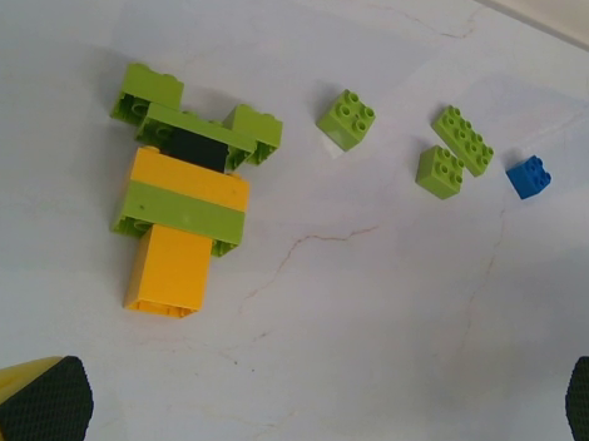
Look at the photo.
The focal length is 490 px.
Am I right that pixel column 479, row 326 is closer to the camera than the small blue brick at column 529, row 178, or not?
Yep
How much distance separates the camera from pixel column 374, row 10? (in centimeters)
43.0 centimeters
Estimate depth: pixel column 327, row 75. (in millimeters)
379 millimeters
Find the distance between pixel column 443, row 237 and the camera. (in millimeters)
390 millimeters
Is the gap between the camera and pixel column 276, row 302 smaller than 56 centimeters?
Yep
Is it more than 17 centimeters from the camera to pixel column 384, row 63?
Yep
